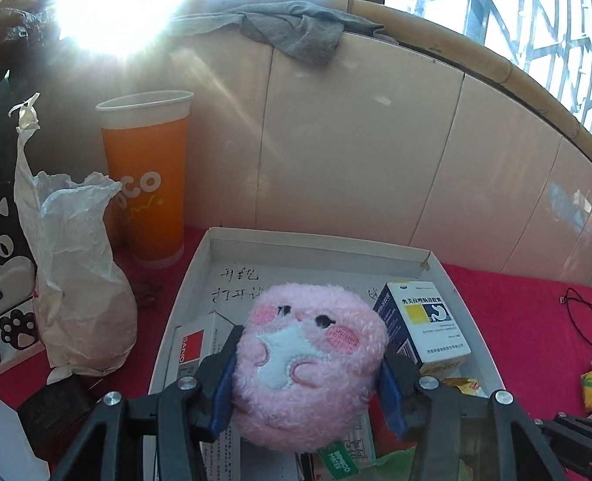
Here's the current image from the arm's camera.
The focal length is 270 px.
Which object, the surface at x=255, y=74 or the surface at x=465, y=238, has more distance to the camera? Return JSON.
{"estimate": "surface at x=465, y=238"}
The surface at x=210, y=350 is how far from the surface at x=154, y=150 in cm? Roughly is fine. Return JSON.
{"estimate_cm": 15}
I'd like the distance from the camera to the surface at x=208, y=377. Report lengths in cm. Roughly is fine. Return JSON.
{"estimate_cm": 8}
Am I right that the surface at x=154, y=150 is closer to the camera than the surface at x=232, y=351, or not? Return JSON.
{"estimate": false}
